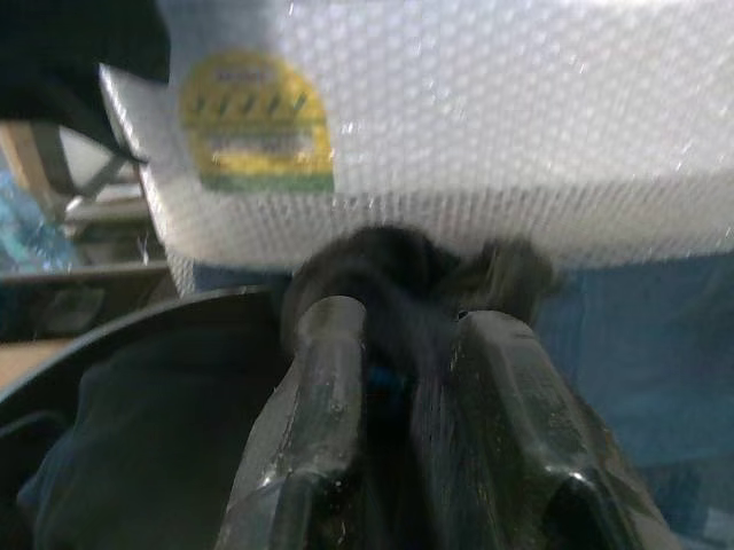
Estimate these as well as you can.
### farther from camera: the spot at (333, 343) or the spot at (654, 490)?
the spot at (654, 490)

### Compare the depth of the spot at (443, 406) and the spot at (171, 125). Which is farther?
the spot at (171, 125)

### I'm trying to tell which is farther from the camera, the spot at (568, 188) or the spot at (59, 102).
the spot at (568, 188)

